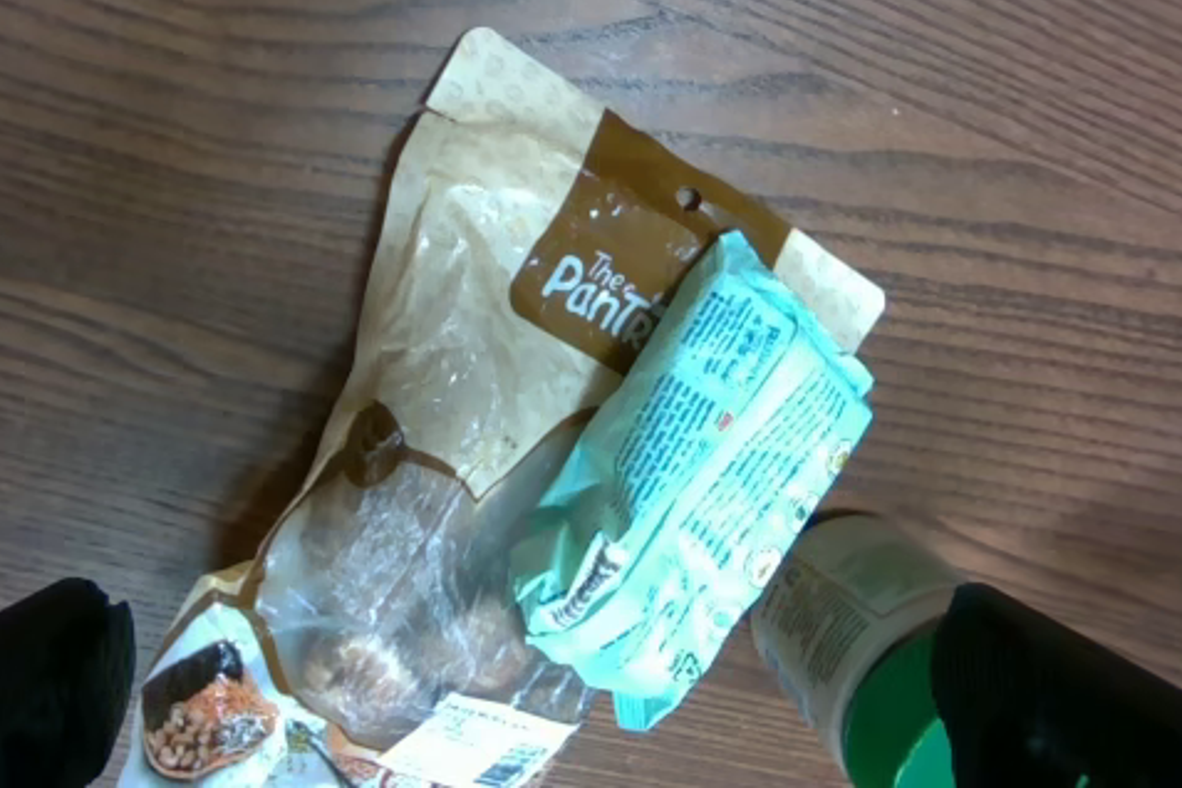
1. Quick one: depth of the teal packet at pixel (690, 486)?
A: 214 mm B: 110 mm
A
2. Report the longest visible dimension of the teal packet at pixel (690, 486).
A: 117 mm B: 188 mm
A
